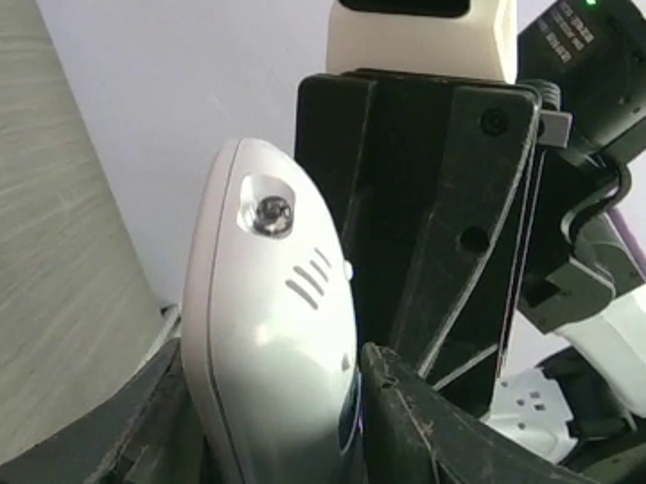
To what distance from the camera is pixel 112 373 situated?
1.837ft

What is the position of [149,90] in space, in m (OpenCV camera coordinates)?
(-0.174, -0.152, 0.707)

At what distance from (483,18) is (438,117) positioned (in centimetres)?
3.5

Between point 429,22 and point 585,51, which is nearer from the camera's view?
point 429,22

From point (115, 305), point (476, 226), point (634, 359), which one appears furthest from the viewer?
point (115, 305)

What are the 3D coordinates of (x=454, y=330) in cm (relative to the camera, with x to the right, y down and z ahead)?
(4.0, 2.7, 21.4)

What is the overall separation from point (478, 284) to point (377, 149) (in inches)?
1.96

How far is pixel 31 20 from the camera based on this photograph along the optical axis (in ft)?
2.08

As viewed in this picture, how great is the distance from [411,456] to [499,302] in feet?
0.43

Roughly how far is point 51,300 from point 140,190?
9.85 inches

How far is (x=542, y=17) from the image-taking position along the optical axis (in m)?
0.27

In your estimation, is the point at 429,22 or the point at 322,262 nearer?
the point at 322,262

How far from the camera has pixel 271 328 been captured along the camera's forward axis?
0.10m

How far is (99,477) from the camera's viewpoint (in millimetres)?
76

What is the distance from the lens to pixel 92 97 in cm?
70.4

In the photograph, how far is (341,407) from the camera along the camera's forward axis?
0.359ft

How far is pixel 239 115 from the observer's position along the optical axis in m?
0.72

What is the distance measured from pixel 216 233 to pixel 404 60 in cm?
13.9

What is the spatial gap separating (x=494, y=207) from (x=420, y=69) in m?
0.06

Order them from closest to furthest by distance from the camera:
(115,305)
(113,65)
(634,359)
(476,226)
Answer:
(476,226), (634,359), (115,305), (113,65)

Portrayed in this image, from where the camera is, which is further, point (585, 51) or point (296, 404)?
point (585, 51)

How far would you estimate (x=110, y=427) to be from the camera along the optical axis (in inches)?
3.73

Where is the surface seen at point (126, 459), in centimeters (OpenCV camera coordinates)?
(-2.4, 2.7, 8.4)
